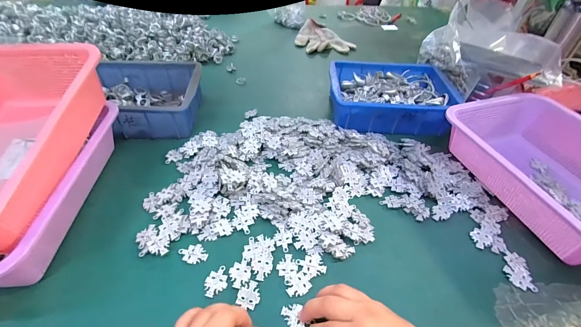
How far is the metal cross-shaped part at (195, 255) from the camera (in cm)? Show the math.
Opposite edges: (181, 259), (206, 250)
Actual size ≈ 3.3 cm
Apparent size = sqrt((206 - 181)^2 + (259 - 250)^2) = 27 px
Focal length ≈ 280 px
Depth = focal length * actual size / apparent size = 280 * 3.3 / 27 = 34.2 cm
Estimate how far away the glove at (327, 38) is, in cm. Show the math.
Opposite edges: (306, 19), (354, 49)
Actual size ≈ 17.5 cm
Apparent size = sqrt((354 - 306)^2 + (49 - 19)^2) = 57 px
Depth = focal length * actual size / apparent size = 280 * 17.5 / 57 = 86.0 cm
